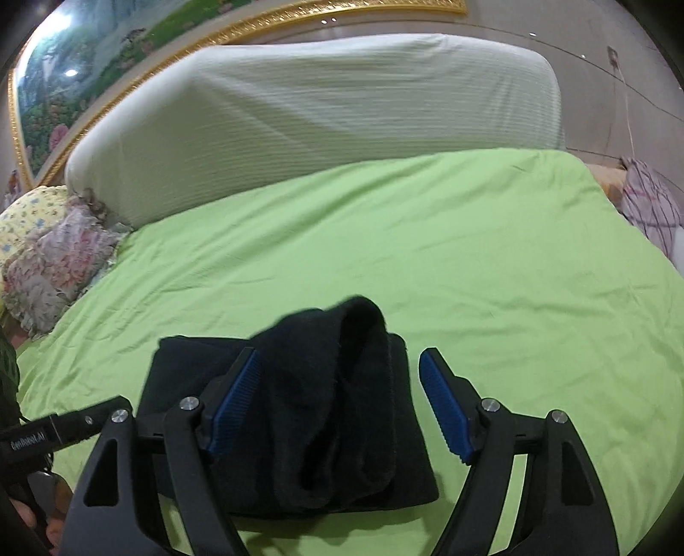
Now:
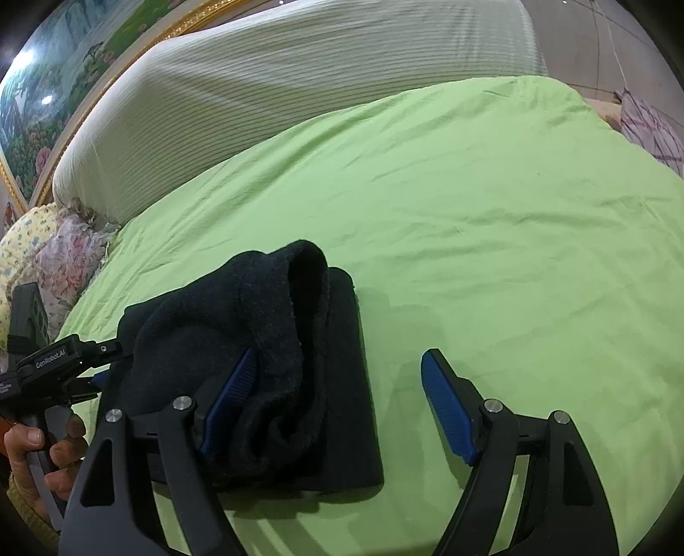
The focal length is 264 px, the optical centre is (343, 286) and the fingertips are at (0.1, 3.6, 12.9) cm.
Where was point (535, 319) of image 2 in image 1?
[543, 387]
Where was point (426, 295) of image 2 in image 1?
[470, 366]
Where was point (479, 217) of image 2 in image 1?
[508, 303]
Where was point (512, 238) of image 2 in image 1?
[531, 323]
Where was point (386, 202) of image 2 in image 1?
[432, 276]
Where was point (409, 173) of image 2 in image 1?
[449, 248]
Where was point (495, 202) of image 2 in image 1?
[519, 289]
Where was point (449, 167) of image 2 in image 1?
[483, 248]
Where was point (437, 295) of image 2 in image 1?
[478, 367]
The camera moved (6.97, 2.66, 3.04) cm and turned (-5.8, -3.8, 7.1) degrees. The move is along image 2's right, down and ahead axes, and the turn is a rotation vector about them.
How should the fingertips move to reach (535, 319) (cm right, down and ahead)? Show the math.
In image 1: (543, 387)
Lens distortion: too large to triangulate
Estimated depth ≈ 12.3 cm
Right of the camera ≈ 11.2 cm
Down from the camera ≈ 1.9 cm
From the fingertips = (right, down, depth) − fingertips = (11.2, 1.9, 12.3) − (0.1, 3.6, 12.9) = (11.1, -1.7, -0.6) cm
Between the fingers? no
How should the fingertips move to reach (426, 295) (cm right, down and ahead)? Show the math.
In image 1: (470, 366)
Lens distortion: too large to triangulate
Estimated depth ≈ 16.0 cm
Right of the camera ≈ 5.2 cm
Down from the camera ≈ 0.6 cm
From the fingertips = (right, down, depth) − fingertips = (5.2, 0.6, 16.0) − (0.1, 3.6, 12.9) = (5.1, -3.0, 3.1) cm
Between the fingers? no
